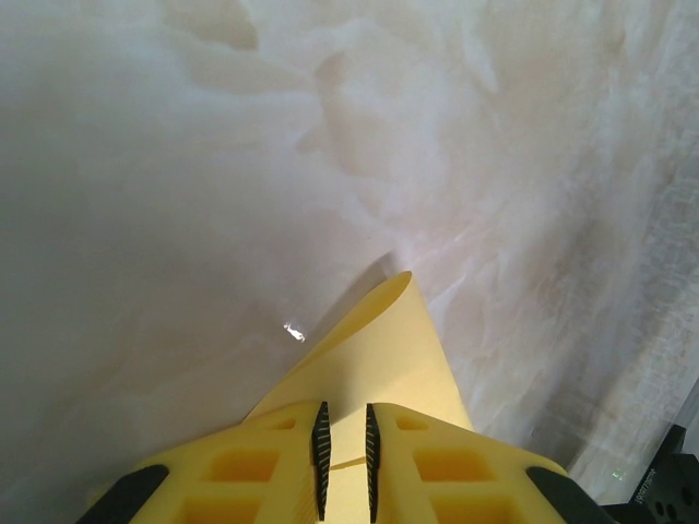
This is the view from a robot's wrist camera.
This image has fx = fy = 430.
What's the 3D distance the spot at (160,251) to the paper at (377,361)? Answer in cm.
5.4 centimetres
how far away is the paper at (377,361) from the camera in this shot
Answer in cm.
9.8 centimetres
is the spot at (283,336) further away than 20 centimetres from cam
(yes/no)
No
which is nearer, the spot at (612,316) or the spot at (221,262)
The spot at (221,262)
Find the real distance, not the image one, between the spot at (221,262) and the spot at (442,424). Answer in cm.
4.9 centimetres
What's the camera's distance to the spot at (442,424)? Answer in cm.
7.8 centimetres
